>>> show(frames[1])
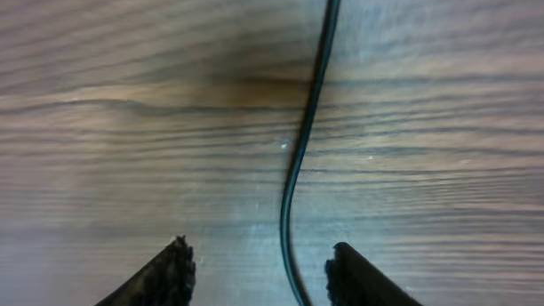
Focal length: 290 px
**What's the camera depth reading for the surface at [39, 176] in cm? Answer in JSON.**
{"value_cm": 15.2}

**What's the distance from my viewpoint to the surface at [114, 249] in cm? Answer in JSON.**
{"value_cm": 16.2}

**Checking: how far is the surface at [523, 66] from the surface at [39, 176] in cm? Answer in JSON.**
{"value_cm": 23.5}

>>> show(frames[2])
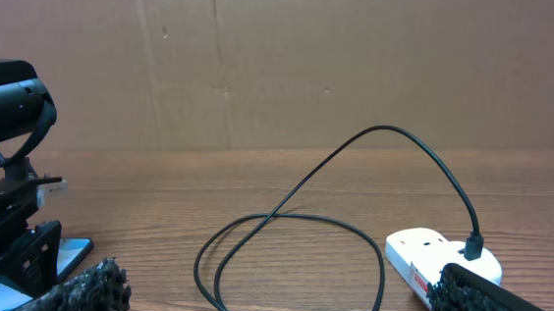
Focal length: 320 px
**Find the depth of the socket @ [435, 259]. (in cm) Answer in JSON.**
{"value_cm": 26.6}

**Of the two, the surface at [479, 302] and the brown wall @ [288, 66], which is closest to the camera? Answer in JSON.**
{"value": "surface at [479, 302]"}

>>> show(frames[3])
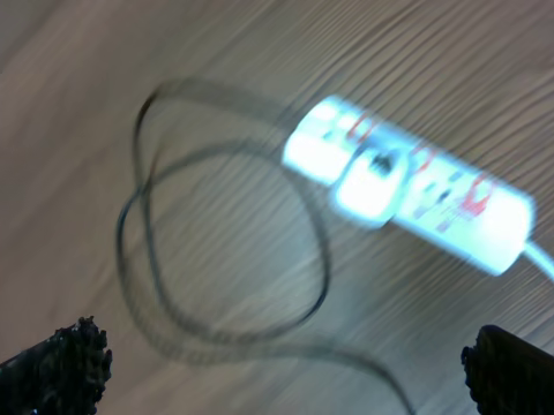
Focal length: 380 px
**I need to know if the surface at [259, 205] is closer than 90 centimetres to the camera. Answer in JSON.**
{"value": true}

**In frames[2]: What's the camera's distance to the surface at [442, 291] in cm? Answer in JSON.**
{"value_cm": 9.1}

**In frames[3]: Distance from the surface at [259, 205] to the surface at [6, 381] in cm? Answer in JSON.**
{"value_cm": 29.5}

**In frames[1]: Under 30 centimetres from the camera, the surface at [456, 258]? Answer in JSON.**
{"value": true}

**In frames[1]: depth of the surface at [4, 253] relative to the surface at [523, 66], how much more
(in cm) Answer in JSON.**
{"value_cm": 5.4}

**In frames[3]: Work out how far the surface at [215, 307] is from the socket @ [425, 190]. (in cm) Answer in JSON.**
{"value_cm": 22.0}

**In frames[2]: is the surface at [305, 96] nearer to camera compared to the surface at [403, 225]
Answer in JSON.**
{"value": false}

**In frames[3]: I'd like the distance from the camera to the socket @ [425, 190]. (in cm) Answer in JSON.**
{"value_cm": 29.6}

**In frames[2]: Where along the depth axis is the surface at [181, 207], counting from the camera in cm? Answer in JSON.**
{"value_cm": 46.6}

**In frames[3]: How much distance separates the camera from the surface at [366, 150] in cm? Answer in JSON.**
{"value_cm": 28.6}

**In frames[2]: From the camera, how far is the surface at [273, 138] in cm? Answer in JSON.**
{"value_cm": 64.0}

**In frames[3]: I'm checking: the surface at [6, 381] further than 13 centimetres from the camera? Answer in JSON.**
{"value": false}

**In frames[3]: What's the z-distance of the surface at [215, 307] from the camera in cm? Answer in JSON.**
{"value_cm": 36.3}

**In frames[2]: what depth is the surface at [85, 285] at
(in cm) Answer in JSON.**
{"value_cm": 7.5}

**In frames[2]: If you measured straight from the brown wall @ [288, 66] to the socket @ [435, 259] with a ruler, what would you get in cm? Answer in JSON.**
{"value_cm": 41.8}

